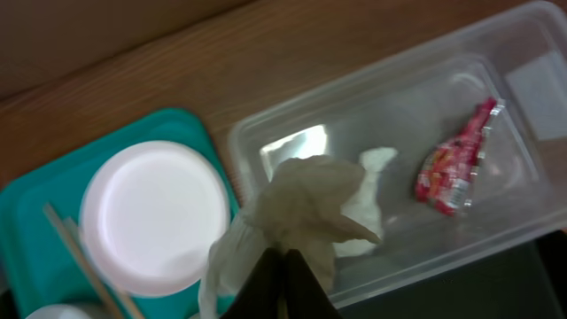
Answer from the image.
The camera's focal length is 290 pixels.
(1) Gripper tips nearest to the red shiny snack wrapper seen at x=444, y=186 or the teal tray seen at x=46, y=277?
Solution: Go with the red shiny snack wrapper.
